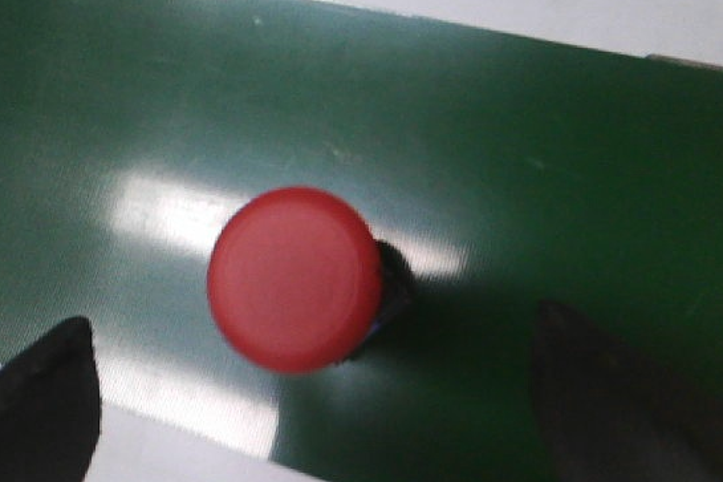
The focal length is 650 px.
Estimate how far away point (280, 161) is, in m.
0.216
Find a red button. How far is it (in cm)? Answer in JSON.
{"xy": [295, 274], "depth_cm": 11.0}
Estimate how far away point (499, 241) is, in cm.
19.9
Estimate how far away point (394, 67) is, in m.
0.214
